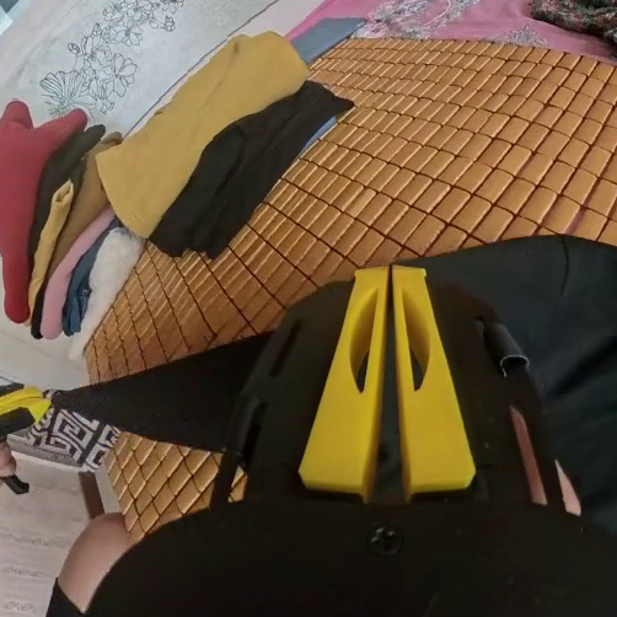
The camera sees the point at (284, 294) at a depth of 0.363 meters.
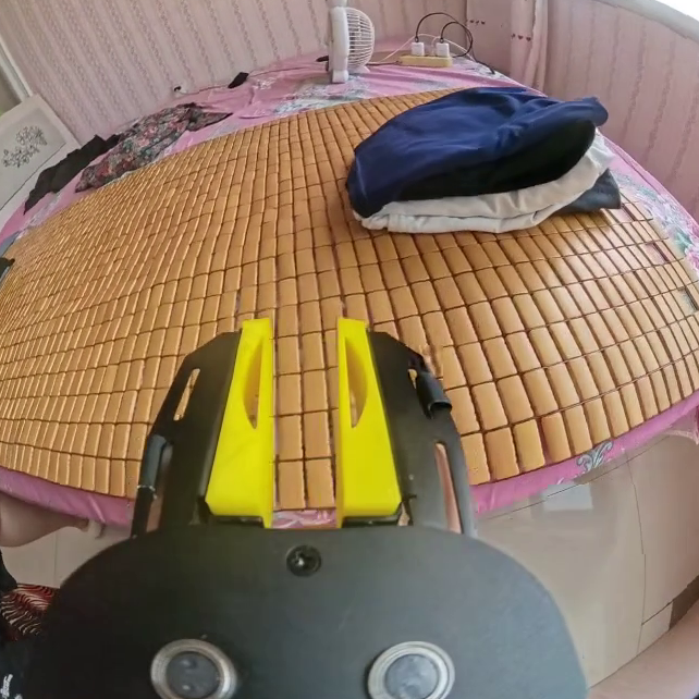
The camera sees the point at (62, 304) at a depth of 0.397 meters.
